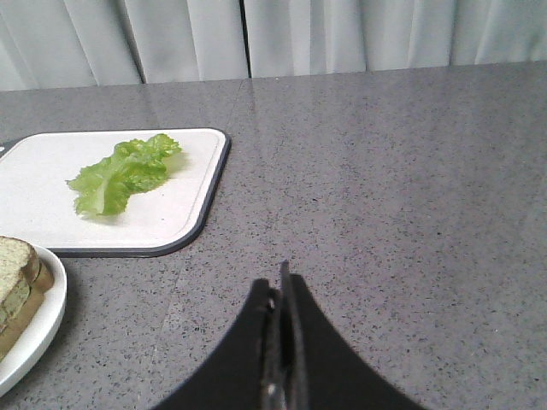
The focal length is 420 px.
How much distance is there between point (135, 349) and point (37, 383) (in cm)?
7.0

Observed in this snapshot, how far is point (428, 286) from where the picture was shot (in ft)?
1.123

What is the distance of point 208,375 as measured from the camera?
0.070 m

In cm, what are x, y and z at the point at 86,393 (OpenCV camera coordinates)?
(-12.8, 13.8, 29.5)

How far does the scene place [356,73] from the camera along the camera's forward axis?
2.330ft

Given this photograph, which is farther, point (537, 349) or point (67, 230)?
point (67, 230)

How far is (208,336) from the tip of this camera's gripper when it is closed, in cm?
22.6

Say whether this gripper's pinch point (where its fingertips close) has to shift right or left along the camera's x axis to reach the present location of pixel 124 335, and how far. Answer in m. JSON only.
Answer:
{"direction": "left", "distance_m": 0.117}

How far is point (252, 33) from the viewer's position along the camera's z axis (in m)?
0.699

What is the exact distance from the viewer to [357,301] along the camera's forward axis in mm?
336

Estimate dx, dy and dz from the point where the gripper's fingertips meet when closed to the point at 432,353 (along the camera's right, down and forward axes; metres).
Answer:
(0.110, 0.079, 0.180)

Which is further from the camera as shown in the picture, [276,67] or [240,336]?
[276,67]

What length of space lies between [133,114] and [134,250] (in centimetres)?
32.5

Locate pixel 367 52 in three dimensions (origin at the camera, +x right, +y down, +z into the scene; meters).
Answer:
(0.160, -0.237, 0.702)

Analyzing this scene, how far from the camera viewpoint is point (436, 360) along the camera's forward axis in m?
0.292

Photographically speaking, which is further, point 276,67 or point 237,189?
point 276,67

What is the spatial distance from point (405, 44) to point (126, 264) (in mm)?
548

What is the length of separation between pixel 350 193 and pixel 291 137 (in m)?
0.145

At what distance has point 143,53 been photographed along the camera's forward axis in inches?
28.83

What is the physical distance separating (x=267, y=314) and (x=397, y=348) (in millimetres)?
244

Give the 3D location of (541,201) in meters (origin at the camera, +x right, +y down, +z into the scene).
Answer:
(0.263, 0.006, 0.412)

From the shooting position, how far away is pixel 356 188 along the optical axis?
45.6 cm

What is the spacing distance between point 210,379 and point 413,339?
0.273 meters

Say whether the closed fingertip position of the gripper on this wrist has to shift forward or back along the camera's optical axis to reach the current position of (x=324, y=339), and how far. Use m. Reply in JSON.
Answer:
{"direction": "back", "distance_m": 0.036}

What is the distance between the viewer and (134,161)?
1.576 feet

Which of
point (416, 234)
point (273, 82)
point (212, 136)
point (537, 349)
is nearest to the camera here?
point (537, 349)

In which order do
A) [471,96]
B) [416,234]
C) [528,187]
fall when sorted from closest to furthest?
1. [416,234]
2. [528,187]
3. [471,96]
